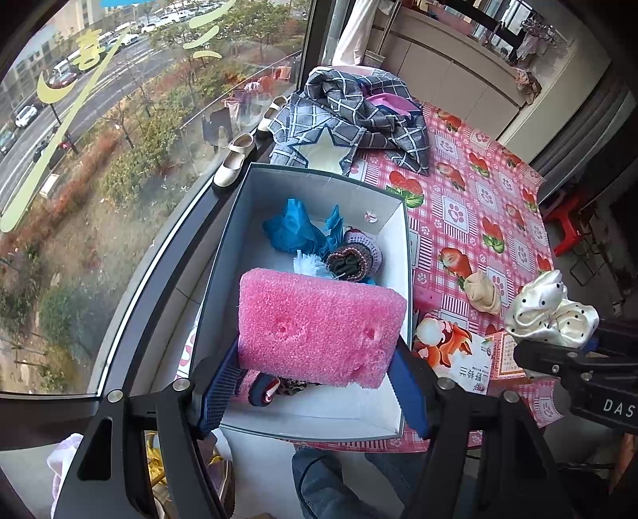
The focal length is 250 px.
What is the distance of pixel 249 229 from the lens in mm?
340

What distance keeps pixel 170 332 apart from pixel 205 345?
664 millimetres

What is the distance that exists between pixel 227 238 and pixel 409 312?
8.01 inches

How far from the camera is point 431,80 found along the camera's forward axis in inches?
43.58

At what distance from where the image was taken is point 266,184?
301 millimetres

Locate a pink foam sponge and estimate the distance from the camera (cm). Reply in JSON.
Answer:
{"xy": [319, 323], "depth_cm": 9.6}

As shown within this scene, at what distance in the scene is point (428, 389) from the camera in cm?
7.1

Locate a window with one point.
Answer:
(100, 160)

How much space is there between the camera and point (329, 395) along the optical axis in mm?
276

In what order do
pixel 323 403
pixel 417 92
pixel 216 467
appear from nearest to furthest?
pixel 323 403, pixel 216 467, pixel 417 92

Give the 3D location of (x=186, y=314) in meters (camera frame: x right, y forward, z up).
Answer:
(-0.456, 0.789, -0.151)

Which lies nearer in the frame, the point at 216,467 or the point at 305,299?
the point at 305,299

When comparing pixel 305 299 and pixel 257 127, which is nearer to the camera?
pixel 305 299

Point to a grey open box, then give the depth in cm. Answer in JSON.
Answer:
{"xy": [319, 180], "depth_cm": 29.2}

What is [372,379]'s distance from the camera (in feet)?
0.329

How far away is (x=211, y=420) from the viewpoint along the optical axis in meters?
0.067

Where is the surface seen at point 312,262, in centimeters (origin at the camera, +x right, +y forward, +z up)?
(-0.1, 28.4, 1.1)

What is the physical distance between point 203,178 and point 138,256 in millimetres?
372

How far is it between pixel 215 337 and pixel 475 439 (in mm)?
403

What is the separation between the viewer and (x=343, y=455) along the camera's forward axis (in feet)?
2.180
